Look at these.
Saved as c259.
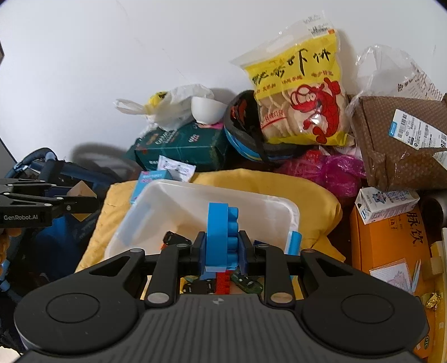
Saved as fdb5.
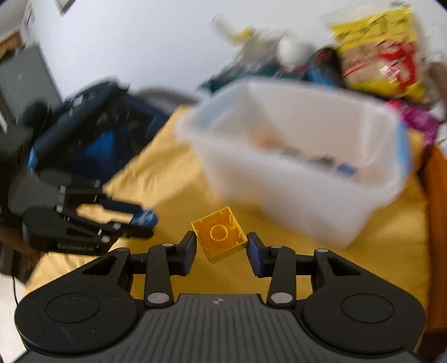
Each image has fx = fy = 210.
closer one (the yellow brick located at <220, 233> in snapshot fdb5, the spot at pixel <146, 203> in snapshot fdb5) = the yellow brick located at <220, 233> in snapshot fdb5
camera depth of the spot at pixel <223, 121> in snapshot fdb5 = 13.7 in
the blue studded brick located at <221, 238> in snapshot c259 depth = 5.0 in
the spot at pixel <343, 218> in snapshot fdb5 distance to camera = 8.4 in
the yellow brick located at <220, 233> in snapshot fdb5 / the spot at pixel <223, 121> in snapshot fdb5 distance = 10.0 in
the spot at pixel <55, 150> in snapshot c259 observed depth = 42.8 in
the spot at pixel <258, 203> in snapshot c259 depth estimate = 12.6 in
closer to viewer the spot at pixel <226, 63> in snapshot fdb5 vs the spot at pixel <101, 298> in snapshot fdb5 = the spot at pixel <101, 298> in snapshot fdb5
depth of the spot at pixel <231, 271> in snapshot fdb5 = 10.0 in
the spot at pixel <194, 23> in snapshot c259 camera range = 17.4 in
